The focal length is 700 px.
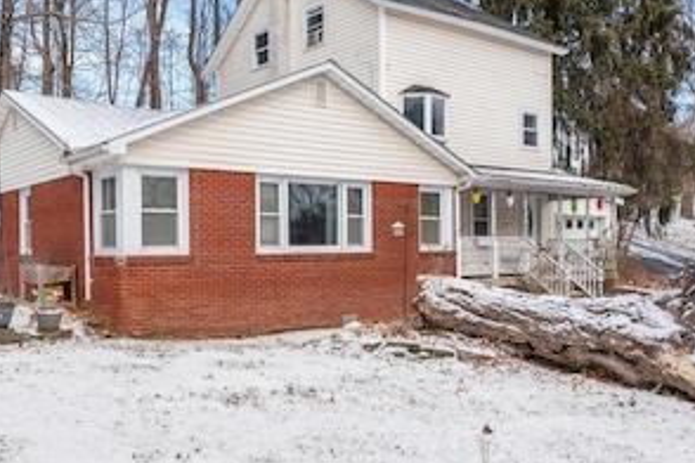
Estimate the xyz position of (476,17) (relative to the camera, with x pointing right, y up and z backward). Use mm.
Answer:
(3203, 5499, -18819)

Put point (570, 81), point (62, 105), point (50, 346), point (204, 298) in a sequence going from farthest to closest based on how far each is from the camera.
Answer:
point (570, 81)
point (62, 105)
point (204, 298)
point (50, 346)

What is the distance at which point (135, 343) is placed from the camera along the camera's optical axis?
9.52 meters

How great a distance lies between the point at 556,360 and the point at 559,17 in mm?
15234

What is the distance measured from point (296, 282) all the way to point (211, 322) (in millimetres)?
1705

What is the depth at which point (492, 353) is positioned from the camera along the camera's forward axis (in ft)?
31.0

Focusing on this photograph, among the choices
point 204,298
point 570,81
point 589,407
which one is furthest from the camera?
point 570,81

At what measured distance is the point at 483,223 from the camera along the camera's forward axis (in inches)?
716

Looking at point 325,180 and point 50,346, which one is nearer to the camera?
point 50,346

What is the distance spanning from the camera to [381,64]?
16453 mm

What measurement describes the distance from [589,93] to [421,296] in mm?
13687

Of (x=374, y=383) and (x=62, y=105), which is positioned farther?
(x=62, y=105)

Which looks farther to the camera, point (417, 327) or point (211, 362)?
point (417, 327)

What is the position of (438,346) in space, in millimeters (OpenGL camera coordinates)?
(1157, -1537, -9472)

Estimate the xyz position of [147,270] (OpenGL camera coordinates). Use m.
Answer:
(-2.98, -0.58, -10.05)

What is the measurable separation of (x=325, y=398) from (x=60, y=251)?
7.07 m

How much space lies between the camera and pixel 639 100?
22.4 metres

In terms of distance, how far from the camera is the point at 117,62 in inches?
1011

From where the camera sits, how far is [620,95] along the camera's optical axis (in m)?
21.9

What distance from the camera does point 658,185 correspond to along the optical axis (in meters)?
22.6

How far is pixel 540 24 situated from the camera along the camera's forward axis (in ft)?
71.2

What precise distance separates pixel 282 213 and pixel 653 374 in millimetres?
5876

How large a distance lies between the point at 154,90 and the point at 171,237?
14943mm
